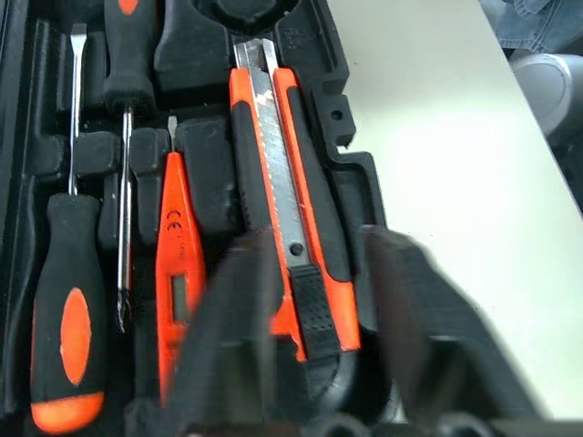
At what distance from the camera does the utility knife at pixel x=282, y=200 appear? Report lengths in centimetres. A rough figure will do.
14 centimetres.
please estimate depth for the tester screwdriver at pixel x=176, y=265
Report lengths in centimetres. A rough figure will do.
13 centimetres.
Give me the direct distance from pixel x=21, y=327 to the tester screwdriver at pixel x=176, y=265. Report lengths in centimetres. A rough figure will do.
6 centimetres.
